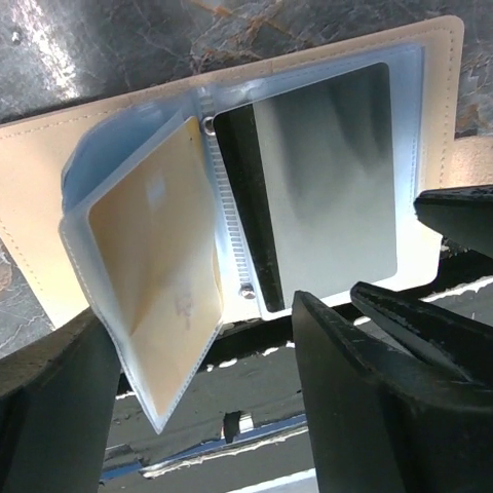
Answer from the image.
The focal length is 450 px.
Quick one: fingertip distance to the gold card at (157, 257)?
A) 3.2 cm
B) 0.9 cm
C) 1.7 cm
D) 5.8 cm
A
